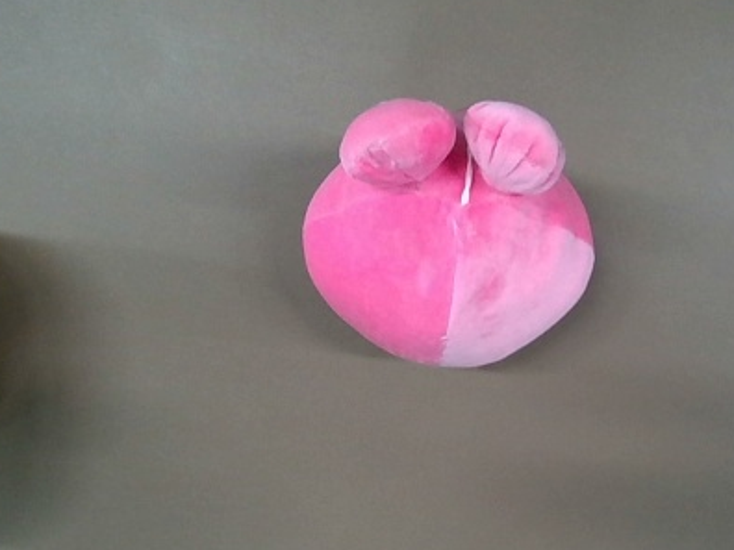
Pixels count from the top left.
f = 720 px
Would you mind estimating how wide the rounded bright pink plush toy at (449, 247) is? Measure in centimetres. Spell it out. eighteen centimetres
